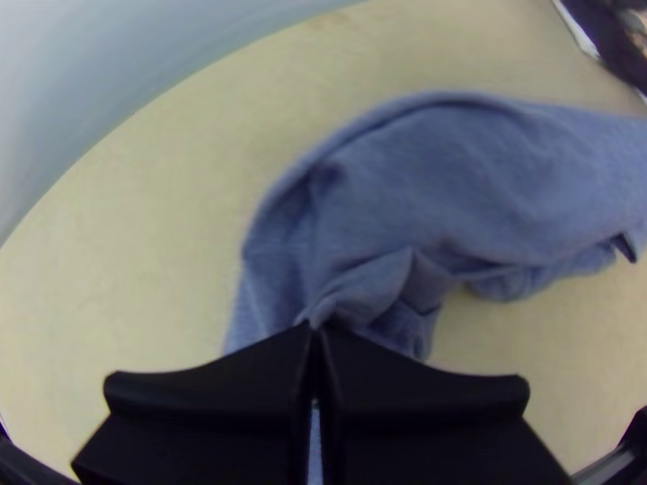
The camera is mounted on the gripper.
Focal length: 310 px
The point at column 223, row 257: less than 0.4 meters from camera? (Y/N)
Y
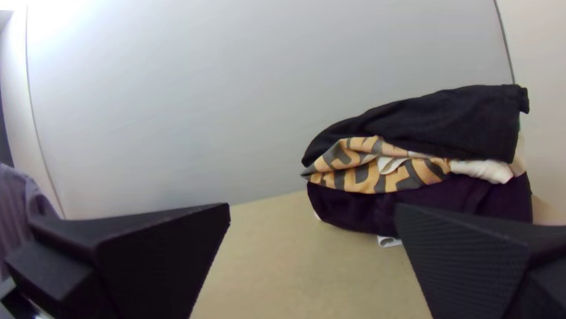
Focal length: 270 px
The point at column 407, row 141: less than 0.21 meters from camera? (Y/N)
N
